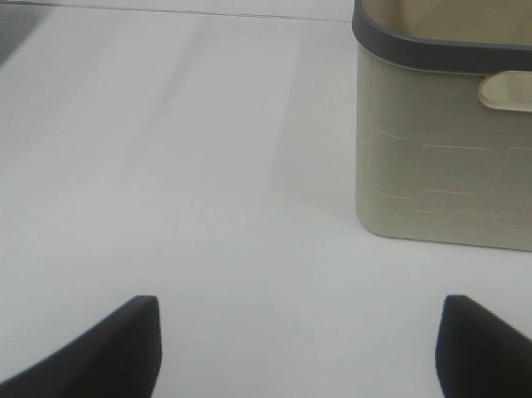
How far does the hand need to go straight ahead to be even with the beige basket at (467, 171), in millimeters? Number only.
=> 225
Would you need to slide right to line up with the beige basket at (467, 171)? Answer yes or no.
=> yes
